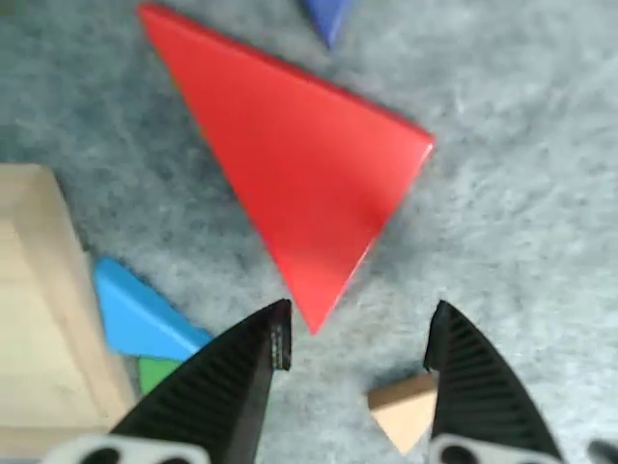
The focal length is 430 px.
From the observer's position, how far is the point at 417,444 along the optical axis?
0.175 m

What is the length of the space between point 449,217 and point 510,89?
35 mm

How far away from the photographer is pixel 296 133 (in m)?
0.100

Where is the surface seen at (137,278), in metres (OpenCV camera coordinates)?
(-0.054, 0.014, 0.128)

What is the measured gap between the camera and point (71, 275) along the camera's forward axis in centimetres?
12.2

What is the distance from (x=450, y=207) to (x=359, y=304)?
1.65 inches

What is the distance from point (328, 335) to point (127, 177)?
7.8 cm

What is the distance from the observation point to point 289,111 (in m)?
0.097

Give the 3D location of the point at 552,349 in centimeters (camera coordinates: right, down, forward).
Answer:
(7.8, 3.9, 14.6)

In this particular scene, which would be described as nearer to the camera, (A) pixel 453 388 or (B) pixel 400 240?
(A) pixel 453 388

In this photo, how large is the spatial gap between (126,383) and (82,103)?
0.099 m

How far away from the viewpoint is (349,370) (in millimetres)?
153

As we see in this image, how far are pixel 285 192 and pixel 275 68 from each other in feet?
0.097

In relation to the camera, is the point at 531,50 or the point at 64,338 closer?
the point at 531,50

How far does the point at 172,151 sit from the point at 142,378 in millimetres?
79

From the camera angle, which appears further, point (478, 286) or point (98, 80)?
point (478, 286)

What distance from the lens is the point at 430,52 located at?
0.097 meters

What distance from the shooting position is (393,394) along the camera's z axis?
0.499 ft

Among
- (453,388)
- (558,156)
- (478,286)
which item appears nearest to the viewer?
(453,388)

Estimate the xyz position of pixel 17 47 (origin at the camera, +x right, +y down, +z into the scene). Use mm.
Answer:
(-68, -42, 98)

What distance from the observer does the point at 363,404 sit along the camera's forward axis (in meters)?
0.163

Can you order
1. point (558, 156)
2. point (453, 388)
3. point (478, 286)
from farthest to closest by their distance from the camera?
1. point (478, 286)
2. point (558, 156)
3. point (453, 388)

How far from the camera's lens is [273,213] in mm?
112
